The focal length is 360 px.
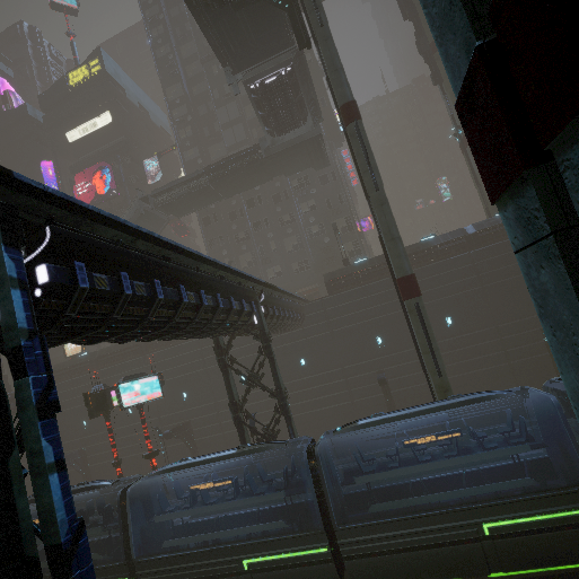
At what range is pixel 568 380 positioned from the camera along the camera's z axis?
3240 mm

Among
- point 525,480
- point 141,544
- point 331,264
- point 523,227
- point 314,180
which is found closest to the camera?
point 523,227

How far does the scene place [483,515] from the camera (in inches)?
437

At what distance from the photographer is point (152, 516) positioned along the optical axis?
49.6 feet

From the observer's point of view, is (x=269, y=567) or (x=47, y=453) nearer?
(x=47, y=453)

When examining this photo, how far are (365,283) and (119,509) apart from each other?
23.2 m

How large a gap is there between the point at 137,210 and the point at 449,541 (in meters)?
37.0

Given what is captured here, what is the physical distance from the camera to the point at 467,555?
1111 cm

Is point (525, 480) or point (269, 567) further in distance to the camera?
point (269, 567)

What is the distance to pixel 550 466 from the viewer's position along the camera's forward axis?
13035 mm

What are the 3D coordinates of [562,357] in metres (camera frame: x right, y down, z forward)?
(2.39, 0.61, 3.22)

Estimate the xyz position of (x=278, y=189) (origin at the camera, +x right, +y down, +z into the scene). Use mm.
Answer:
(-1458, -12080, 44953)

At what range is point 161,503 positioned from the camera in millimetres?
14125

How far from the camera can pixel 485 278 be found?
1109 inches

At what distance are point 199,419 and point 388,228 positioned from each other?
80.7ft

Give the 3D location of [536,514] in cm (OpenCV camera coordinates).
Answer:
(747, 683, 1076)

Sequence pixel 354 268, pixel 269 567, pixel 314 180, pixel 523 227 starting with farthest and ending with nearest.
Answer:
1. pixel 314 180
2. pixel 354 268
3. pixel 269 567
4. pixel 523 227

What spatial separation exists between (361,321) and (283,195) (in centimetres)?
2127

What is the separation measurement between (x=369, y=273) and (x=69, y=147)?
4788cm

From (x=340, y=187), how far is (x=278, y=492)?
1438 inches

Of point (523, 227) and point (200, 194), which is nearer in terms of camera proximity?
point (523, 227)

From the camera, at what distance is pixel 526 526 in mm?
10790

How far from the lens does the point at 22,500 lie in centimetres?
463
